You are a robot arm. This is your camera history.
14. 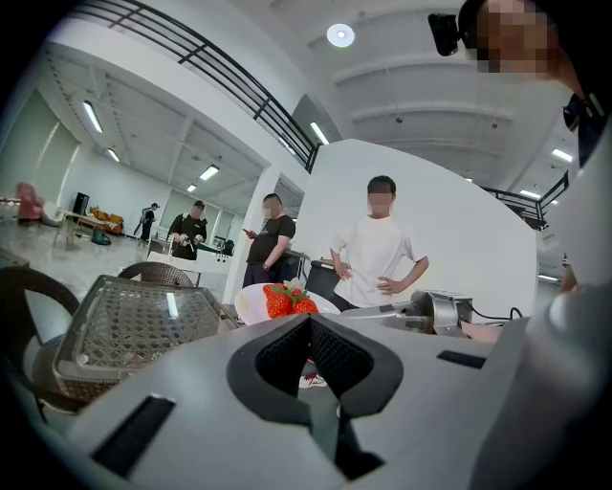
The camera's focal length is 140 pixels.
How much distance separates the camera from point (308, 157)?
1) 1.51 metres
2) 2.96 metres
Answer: 2
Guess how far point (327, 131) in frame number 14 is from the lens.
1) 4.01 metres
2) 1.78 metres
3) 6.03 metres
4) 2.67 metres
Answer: 1
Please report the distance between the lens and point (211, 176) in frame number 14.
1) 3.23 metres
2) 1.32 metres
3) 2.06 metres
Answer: 1
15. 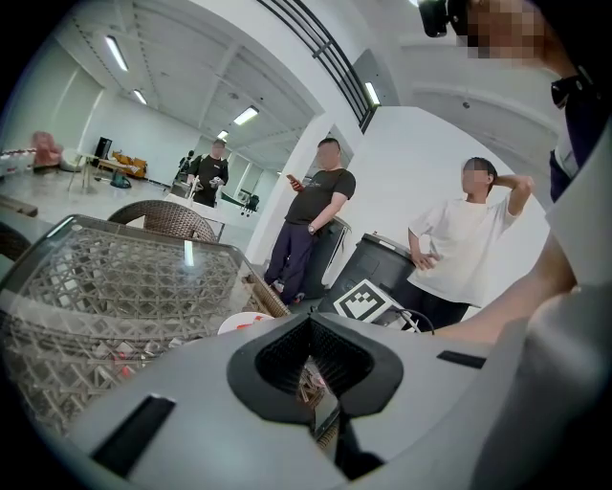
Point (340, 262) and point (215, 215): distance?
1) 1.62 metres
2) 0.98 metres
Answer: 1
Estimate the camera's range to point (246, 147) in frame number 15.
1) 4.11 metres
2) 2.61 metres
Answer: 1
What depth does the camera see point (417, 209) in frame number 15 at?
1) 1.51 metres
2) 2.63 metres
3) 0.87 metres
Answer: 1
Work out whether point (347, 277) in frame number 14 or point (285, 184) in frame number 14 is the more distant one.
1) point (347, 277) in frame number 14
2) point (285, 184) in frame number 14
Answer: 2
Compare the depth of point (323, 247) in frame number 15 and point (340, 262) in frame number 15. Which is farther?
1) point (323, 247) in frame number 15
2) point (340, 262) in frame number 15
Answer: 2
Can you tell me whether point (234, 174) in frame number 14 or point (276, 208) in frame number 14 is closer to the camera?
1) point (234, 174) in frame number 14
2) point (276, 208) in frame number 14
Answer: 2
